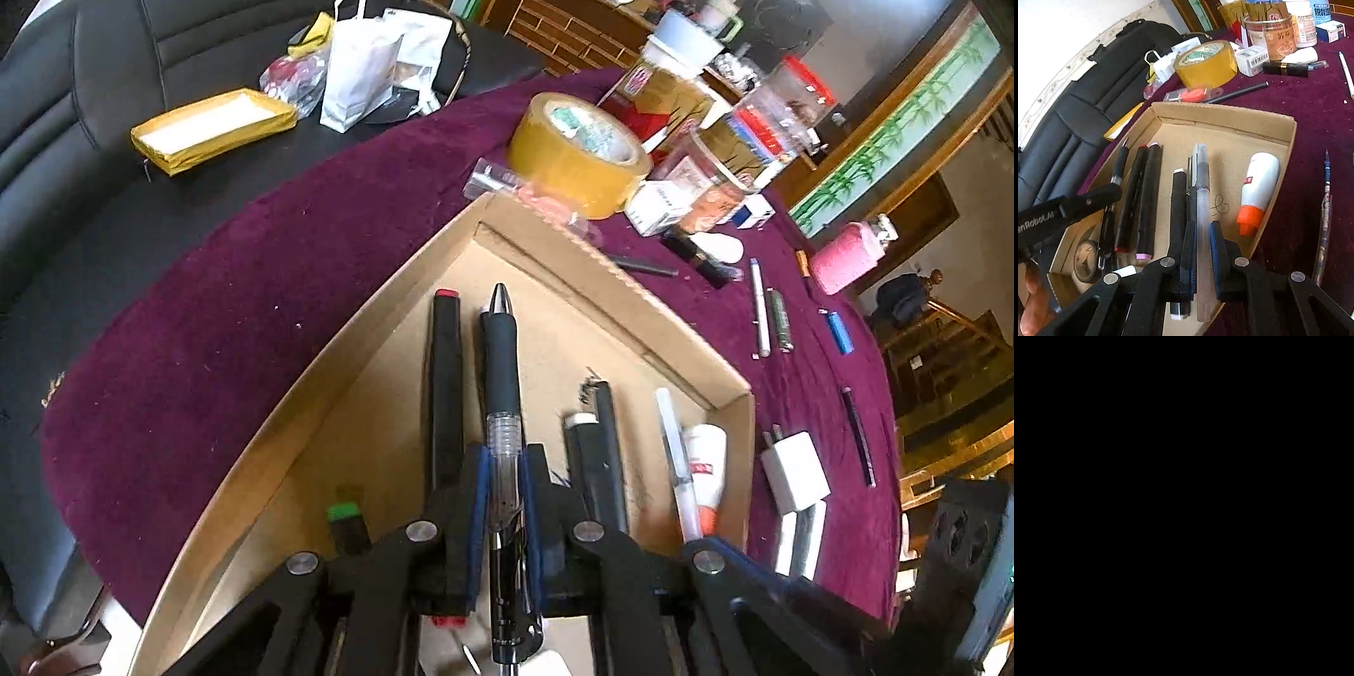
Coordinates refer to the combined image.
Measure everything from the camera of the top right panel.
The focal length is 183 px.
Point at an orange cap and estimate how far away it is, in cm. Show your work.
Pixel: (1250, 219)
Opposite edges: (1242, 235), (1254, 205)
Span in pixels = √((1254 − 1242)² + (235 − 205)²) = 32 px
Actual span ≈ 2.5 cm
Depth = focal length × actual span ÷ span in pixels = 183 × 2.5 ÷ 32 = 14.3 cm
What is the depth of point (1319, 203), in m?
0.135
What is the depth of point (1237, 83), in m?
0.258
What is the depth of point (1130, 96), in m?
0.979
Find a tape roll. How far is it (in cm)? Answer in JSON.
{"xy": [1206, 62], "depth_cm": 24.0}
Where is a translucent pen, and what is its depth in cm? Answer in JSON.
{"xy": [1201, 187], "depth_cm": 14.6}
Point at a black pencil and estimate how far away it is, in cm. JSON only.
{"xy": [1239, 92], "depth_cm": 23.6}
